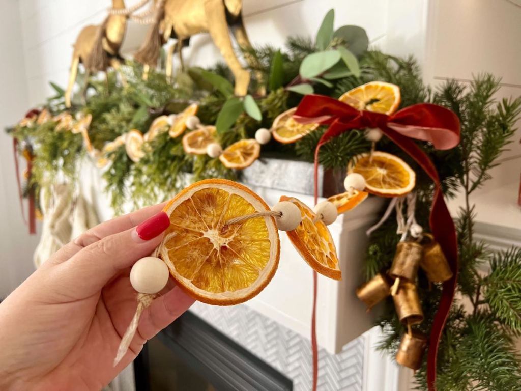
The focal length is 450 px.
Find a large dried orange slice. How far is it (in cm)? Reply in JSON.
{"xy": [220, 243], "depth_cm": 29.2}
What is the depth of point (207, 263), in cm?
29.4
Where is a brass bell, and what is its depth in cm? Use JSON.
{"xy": [435, 261], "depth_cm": 42.0}
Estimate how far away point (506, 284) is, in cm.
39.7
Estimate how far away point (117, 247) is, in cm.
29.4
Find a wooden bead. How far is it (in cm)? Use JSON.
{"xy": [149, 275], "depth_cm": 26.2}
